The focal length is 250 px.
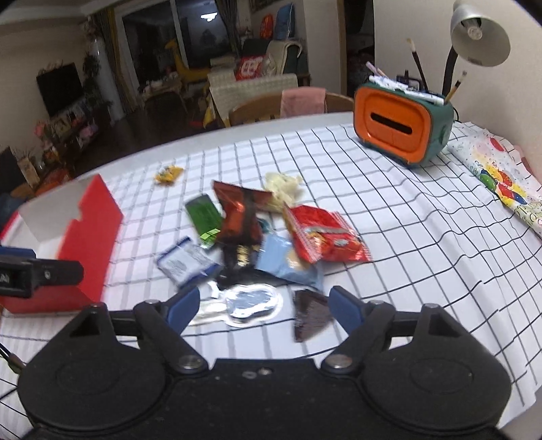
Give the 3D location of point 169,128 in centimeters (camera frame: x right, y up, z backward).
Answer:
(-118.2, 128.1, -276.7)

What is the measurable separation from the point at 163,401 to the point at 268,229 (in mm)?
320

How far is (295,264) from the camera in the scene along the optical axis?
29.1 centimetres

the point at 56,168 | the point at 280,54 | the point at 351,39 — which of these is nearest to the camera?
the point at 280,54

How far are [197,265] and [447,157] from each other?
577 mm

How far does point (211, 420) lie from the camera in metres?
0.038

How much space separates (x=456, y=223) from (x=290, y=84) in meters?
1.860

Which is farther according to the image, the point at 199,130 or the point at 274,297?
the point at 199,130

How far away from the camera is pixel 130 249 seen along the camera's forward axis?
0.376 m

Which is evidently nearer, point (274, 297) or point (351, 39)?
point (274, 297)

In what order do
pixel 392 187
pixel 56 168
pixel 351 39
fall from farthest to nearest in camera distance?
1. pixel 351 39
2. pixel 56 168
3. pixel 392 187

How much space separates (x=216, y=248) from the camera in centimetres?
35.2

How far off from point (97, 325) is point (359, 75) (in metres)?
3.699

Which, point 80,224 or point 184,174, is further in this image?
point 184,174

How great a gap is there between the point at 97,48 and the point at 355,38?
440.1 cm

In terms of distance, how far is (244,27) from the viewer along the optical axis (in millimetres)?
3430

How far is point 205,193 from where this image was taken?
0.452m

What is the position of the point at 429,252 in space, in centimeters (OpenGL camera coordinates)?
(23.2, -2.9, -29.9)

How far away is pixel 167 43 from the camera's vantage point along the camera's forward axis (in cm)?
342.0

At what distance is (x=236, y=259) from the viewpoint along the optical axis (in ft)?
0.977

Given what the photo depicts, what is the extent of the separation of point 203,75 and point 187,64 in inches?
17.97

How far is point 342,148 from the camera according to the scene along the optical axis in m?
0.509

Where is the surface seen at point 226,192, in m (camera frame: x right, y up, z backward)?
(-0.051, 0.053, -0.330)
